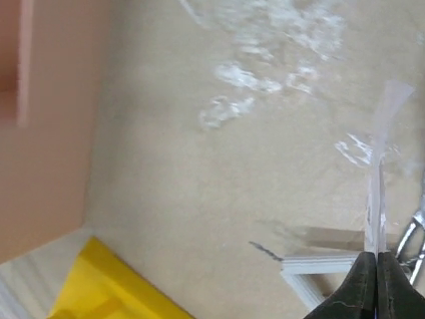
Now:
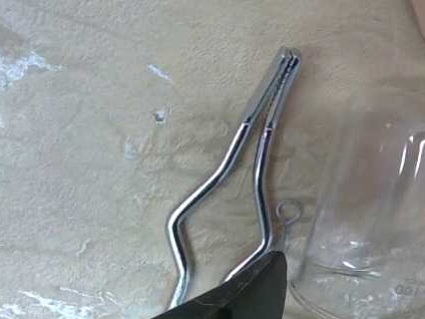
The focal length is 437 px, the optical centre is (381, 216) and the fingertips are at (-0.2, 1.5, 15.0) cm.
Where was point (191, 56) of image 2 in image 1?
out of view
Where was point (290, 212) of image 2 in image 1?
out of view
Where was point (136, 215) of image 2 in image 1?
[419, 89]
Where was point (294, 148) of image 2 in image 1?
out of view
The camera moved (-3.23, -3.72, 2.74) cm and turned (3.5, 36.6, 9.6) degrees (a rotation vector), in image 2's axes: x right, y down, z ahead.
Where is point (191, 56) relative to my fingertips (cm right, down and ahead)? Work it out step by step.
Same point in image 1: out of view, so can't triangulate
Estimated depth ~ 13.4 cm
Right of the camera = (x - centre x) * depth / focal length = (191 - 381) * 13.4 / 437 = -5.8 cm
Down from the camera = (y - centre y) * depth / focal length = (56 - 216) * 13.4 / 437 = -4.9 cm
From the fingertips = (right, down, depth) - fingertips = (-5.8, -4.9, 13.4) - (-0.2, 1.5, 15.0) = (-5.6, -6.4, -1.6) cm
If I closed now, would that point be between the fingertips? no
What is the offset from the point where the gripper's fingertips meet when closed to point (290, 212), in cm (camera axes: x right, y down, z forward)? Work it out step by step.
Same point in image 1: out of view, so can't triangulate
Estimated depth ~ 16.1 cm
Right of the camera = (x - centre x) * depth / focal length = (290 - 381) * 16.1 / 437 = -3.4 cm
Down from the camera = (y - centre y) * depth / focal length = (212 - 216) * 16.1 / 437 = -0.1 cm
From the fingertips = (right, down, depth) - fingertips = (-3.4, -0.1, 16.1) - (-0.2, 1.5, 15.0) = (-3.2, -1.6, 1.1) cm
If I closed now, would that point be between the fingertips? no
